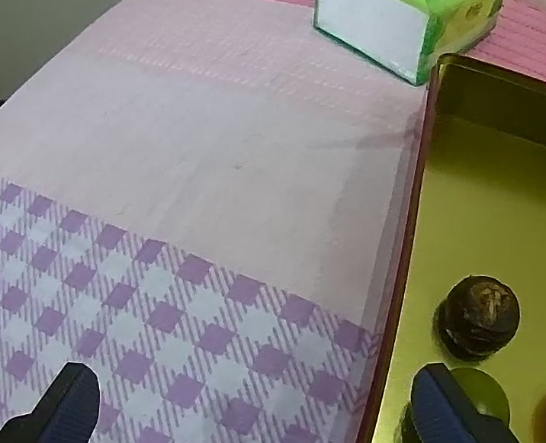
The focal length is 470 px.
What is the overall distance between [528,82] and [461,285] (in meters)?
0.137

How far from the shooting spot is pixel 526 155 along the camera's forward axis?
26.4 centimetres

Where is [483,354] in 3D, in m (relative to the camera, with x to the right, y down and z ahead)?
(0.092, 0.057, 0.185)

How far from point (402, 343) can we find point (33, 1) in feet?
2.613

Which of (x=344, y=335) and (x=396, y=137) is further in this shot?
(x=396, y=137)

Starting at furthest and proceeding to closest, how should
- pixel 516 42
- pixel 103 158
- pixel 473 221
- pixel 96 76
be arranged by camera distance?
pixel 516 42
pixel 96 76
pixel 103 158
pixel 473 221

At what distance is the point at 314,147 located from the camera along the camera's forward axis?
0.264 m

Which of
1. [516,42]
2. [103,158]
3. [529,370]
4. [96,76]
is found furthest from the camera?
[516,42]

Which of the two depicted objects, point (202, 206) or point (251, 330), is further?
point (202, 206)

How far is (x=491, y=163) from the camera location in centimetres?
25.9

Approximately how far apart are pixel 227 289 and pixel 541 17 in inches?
16.21

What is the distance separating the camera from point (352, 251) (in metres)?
0.224

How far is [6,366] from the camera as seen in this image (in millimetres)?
186

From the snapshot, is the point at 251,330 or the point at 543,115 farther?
the point at 543,115

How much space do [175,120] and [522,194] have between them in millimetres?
211

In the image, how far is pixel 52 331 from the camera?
19.7 cm

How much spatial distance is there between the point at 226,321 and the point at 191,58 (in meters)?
0.200

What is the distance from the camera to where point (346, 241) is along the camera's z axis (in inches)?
8.93

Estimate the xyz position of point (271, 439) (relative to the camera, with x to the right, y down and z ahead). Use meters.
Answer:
(0.000, 0.086, 0.172)

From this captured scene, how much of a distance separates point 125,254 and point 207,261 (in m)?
0.041

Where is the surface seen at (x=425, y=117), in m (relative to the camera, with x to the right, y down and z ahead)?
(0.073, -0.050, 0.213)

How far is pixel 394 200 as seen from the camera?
24.2 cm

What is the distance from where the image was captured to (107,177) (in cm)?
25.1
